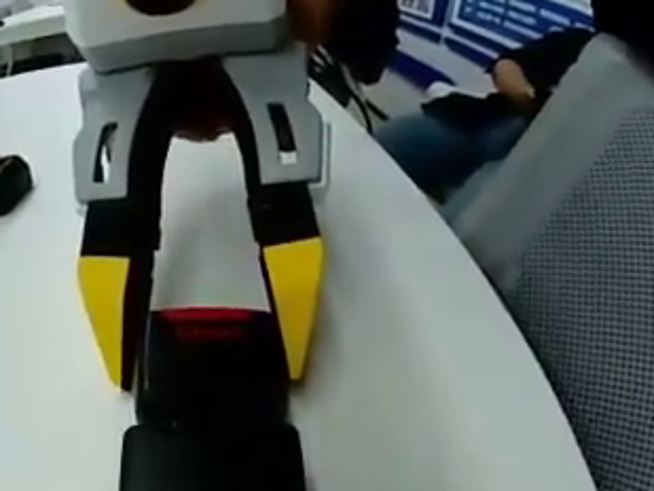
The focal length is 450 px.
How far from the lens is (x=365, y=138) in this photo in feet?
1.28

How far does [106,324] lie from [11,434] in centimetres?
5.4

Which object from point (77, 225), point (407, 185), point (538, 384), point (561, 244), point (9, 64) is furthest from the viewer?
point (9, 64)

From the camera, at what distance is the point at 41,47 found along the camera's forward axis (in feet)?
6.45

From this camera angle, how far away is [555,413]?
0.596ft

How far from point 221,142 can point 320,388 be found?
22.7 centimetres

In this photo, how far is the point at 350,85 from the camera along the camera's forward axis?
168.5 centimetres

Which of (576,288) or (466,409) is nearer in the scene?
(466,409)

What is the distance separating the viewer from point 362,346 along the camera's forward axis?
0.19 metres

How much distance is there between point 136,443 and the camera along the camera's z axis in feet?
0.33

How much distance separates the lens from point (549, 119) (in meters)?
0.26

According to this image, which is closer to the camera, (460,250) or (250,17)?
(250,17)

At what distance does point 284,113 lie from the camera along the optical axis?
0.551 feet

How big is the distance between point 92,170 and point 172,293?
0.07m

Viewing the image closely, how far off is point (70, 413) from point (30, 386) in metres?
0.02

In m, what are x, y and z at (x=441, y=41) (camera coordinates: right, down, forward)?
(0.655, -1.120, 2.191)

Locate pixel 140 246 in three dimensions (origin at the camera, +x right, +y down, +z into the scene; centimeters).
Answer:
(-6.7, -0.2, 15.4)

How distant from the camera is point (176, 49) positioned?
0.16 meters

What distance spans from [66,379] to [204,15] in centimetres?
14.7

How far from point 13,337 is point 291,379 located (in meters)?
0.12

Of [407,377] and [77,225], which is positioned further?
[77,225]

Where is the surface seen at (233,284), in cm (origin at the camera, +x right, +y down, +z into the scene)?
(-4.2, 1.8, 20.1)

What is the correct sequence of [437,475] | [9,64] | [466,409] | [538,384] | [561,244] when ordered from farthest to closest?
1. [9,64]
2. [561,244]
3. [538,384]
4. [466,409]
5. [437,475]
